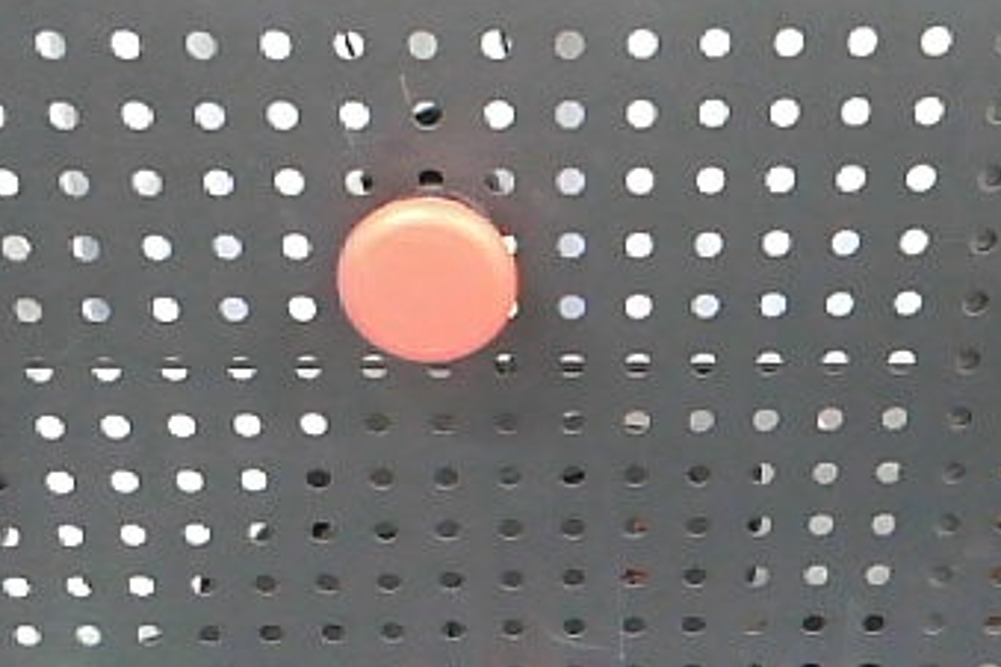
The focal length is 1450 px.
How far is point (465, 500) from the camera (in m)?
0.364
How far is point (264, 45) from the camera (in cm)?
31.2
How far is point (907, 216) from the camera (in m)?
0.330
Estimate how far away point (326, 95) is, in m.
0.317
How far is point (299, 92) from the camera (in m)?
0.316
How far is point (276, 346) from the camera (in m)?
0.344
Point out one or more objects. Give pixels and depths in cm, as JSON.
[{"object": "black perforated pegboard panel", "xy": [397, 340], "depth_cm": 31.9}]
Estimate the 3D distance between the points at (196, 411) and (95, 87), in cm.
8.1
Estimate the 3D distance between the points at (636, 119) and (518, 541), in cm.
11.5
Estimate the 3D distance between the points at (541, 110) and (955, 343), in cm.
11.3
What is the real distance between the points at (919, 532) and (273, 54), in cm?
19.7
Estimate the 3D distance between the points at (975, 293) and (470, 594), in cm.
14.9
